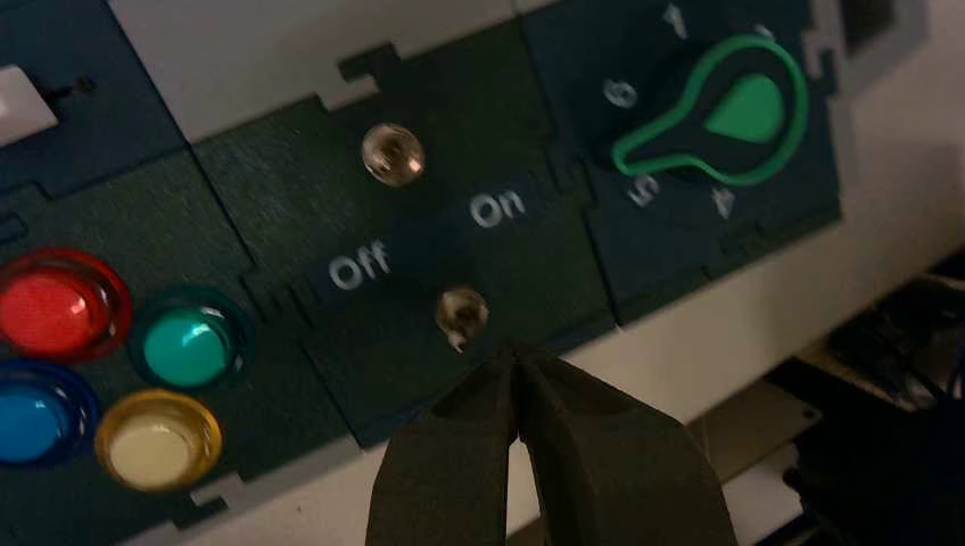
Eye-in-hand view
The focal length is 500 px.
1. how far away is the red button from the camera in this shot
(in mm) Roughly is fine. Don't use digits.
one hundred twenty-eight millimetres
2. What depth would a depth sensor at the camera report for the silvery-collared toggle? (in mm) Roughly is fine. Don't use digits.
one hundred forty-six millimetres
3. What would you say the width of the silvery-collared toggle is? (in mm) Roughly is fine. Don't use digits.
eighteen millimetres
4. Find the true width of the bottom switch. (in mm) Roughly is fine. Don't use digits.
eighteen millimetres
5. Estimate the camera's range to the bottom switch. (in mm) Roughly is fine. Don't use digits.
one hundred sixty-two millimetres
6. Depth reading at the green knob? (in mm) Roughly is fine. Don't use digits.
one hundred forty-six millimetres
